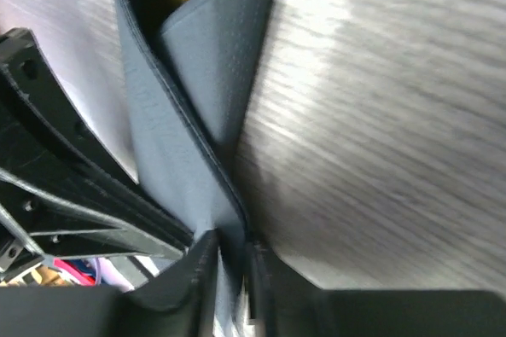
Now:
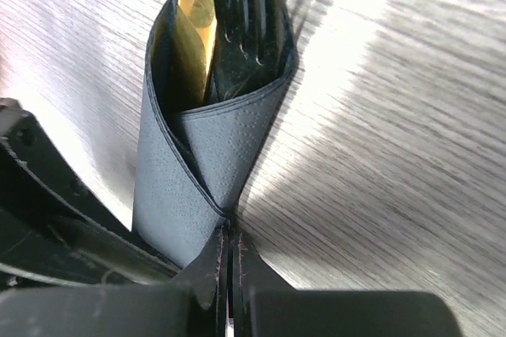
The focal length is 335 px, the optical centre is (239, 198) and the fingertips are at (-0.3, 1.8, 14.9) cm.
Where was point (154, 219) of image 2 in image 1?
[157, 171]
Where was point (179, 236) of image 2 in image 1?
[184, 191]
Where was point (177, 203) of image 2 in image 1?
[175, 146]
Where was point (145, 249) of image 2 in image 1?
[150, 202]
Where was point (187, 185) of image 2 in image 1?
[180, 120]
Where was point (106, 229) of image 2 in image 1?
[110, 175]
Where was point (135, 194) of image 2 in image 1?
[134, 141]
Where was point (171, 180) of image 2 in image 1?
[163, 117]
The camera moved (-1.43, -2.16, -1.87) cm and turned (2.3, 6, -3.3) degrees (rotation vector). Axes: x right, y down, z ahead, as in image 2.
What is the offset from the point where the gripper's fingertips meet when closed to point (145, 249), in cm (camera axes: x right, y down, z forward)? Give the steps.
Match in image 1: (150, 202)
Lens distortion: small
Corrected for the turn = (150, 202) rotated by (-2.3, -6, 3.3) degrees = (111, 209)
Disparity in y = 209 - 249 = -40 px
Pixels from centre = 209 - 198 = 11 px
Depth = (focal length * move down - pixels from centre * move ahead) / disparity = (335 * (-2.16) - 11 * (-1.87)) / (-40) = (-723.6 - (-20.57)) / (-40) = -703.03 / (-40) = 17.6 cm
Right of the camera = (x - centre x) * depth / focal length = (145 - 239) * 17.6 / 335 = -4.9 cm
Down from the camera = (y - centre y) * depth / focal length = (249 - 198) * 17.6 / 335 = 2.7 cm
From the fingertips = (right, down, depth) - fingertips = (-4.9, 2.7, 17.6) - (-0.3, 1.8, 14.9) = (-4.6, 0.9, 2.7) cm
Would closing now pinch that exact spot? no
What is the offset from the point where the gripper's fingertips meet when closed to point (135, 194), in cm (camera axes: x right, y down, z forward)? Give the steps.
Match in image 1: (134, 141)
Lens distortion: small
Corrected for the turn = (134, 141) rotated by (-2.3, -6, 3.3) degrees = (98, 146)
Disparity in y = 146 - 194 = -48 px
Pixels from centre = 146 - 198 = -52 px
Depth = (focal length * move down - pixels from centre * move ahead) / disparity = (335 * (-2.16) - (-52) * (-1.87)) / (-48) = (-723.6 - 97.24) / (-48) = -820.84 / (-48) = 17.1 cm
Right of the camera = (x - centre x) * depth / focal length = (135 - 239) * 17.1 / 335 = -5.3 cm
Down from the camera = (y - centre y) * depth / focal length = (194 - 198) * 17.1 / 335 = -0.2 cm
From the fingertips = (right, down, depth) - fingertips = (-5.3, -0.2, 17.1) - (-0.3, 1.8, 14.9) = (-5.0, -2.0, 2.2) cm
Would closing now pinch that exact spot? no
